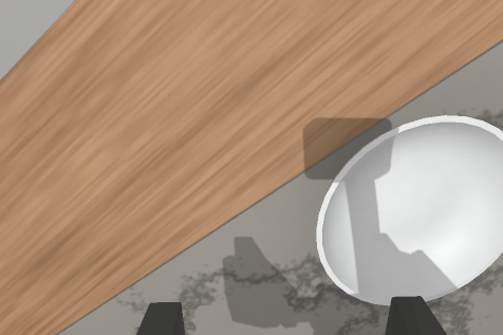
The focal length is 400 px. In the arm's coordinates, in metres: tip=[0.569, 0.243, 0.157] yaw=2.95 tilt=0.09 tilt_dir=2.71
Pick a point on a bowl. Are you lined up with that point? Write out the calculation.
Bowl: at (422, 209)
Where the gripper would land: (255, 186)
Gap right in the picture ≈ 0.096 m
Gap up in the picture ≈ -0.017 m
Picture right, in the arm's axes = (cos(yaw), sin(yaw)) = (cos(2.95), sin(2.95)) = (-0.982, 0.190)
Picture up, in the arm's axes = (-sin(yaw), cos(yaw)) = (-0.190, -0.982)
Move = gap right × picture right + gap up × picture up = 0.096 × (-0.982, 0.190) + (-0.017) × (-0.190, -0.982) = (-0.091, 0.035) m
Goal = tip + move = (0.569, 0.243) + (-0.091, 0.035) = (0.478, 0.278) m
Length of the move = √((-0.091)² + 0.035²) = 0.097 m
Lined up (within 0.02 m)? 0.097 ≥ 0.02, so no
